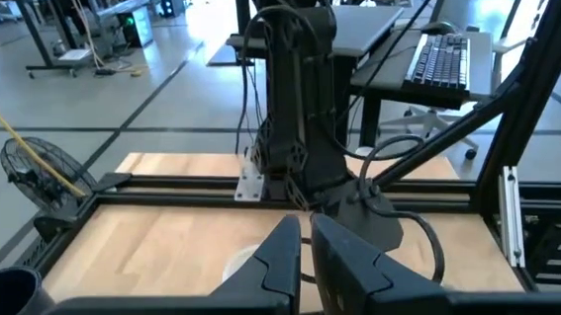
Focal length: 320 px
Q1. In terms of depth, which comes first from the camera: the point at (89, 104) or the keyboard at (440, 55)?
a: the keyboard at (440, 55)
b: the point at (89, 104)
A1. a

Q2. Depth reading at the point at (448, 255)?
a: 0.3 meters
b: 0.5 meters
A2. b

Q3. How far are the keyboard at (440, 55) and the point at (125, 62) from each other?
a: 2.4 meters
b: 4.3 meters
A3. b

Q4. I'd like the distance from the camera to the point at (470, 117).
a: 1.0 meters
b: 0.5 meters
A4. b

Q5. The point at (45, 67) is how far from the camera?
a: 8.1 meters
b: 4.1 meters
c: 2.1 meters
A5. b

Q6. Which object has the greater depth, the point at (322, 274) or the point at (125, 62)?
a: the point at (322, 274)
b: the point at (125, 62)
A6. b

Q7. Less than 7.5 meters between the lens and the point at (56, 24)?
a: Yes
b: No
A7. a

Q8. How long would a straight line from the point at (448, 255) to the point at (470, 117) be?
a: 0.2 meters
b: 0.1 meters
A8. a

